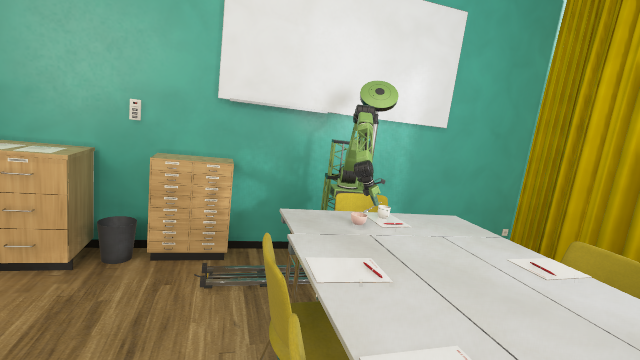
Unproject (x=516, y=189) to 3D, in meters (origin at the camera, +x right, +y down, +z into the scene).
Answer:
(2.436, 0.118, 4.099)

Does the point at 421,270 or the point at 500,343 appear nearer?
the point at 500,343

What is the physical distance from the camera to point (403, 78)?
3.362 meters

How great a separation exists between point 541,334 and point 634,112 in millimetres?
3148

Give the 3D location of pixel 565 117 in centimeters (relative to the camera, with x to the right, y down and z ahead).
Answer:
(272.7, -69.4, 367.3)

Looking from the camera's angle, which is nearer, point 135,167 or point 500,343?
point 500,343

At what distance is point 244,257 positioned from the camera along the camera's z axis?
3062 mm

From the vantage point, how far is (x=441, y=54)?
3.426 m

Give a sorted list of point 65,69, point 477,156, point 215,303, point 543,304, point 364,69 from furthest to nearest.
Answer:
point 477,156
point 364,69
point 65,69
point 215,303
point 543,304

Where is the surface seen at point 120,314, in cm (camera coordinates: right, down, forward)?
(-123.1, 83.0, 204.1)

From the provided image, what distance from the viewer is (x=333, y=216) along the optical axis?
2.042 meters

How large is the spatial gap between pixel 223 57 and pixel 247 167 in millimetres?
989

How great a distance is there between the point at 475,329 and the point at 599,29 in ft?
12.551

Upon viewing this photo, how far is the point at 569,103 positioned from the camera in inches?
143.63

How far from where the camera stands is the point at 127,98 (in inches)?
107.85

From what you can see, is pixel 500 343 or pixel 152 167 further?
pixel 152 167

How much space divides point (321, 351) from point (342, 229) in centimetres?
68.9

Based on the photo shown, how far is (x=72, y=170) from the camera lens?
7.764 feet

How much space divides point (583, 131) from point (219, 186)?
3644 millimetres

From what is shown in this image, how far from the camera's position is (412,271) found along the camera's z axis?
1.384m

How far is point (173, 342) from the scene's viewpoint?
1.857 metres

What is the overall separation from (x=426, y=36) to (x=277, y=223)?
7.913ft

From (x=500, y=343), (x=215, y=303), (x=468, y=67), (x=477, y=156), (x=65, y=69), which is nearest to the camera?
(x=500, y=343)
